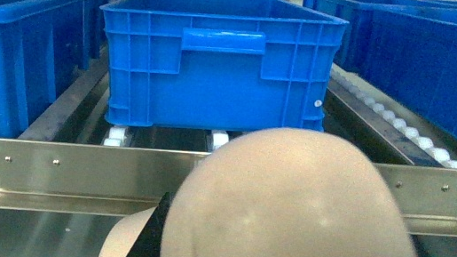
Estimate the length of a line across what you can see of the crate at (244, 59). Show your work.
Real size: about 28.8 cm
Opposite edges: (110, 53), (331, 63)
Apparent size = sqrt((331 - 110)^2 + (63 - 53)^2) = 221 px
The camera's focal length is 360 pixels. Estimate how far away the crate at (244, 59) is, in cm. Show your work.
Distance = focal length * real size / apparent size = 360 * 28.8 / 221 = 46.9 cm
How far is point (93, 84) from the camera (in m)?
0.651
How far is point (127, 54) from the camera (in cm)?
46.2
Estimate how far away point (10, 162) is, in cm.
43.6
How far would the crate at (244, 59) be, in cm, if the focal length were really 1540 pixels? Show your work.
Distance = focal length * real size / apparent size = 1540 * 28.8 / 221 = 200.7 cm
